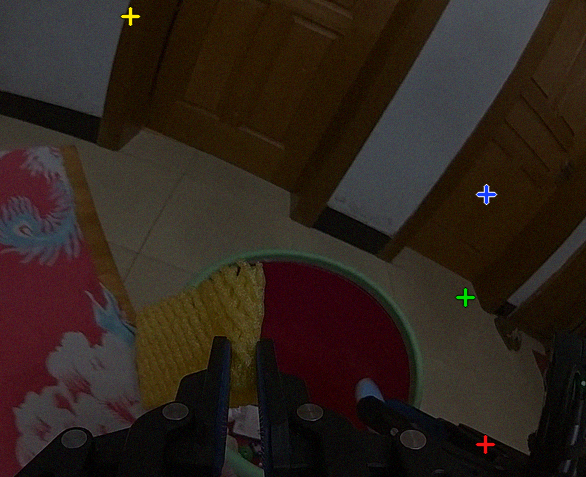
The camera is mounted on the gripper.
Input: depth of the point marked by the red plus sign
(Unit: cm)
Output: about 16.6 cm
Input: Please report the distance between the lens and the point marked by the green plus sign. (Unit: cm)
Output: about 174.8 cm
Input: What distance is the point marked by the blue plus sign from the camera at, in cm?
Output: about 153.6 cm
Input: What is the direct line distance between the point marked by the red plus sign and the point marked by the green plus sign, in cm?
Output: about 182.6 cm
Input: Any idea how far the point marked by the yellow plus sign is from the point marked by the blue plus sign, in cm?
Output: about 178.9 cm
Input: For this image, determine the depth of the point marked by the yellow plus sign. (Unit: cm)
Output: about 86.3 cm
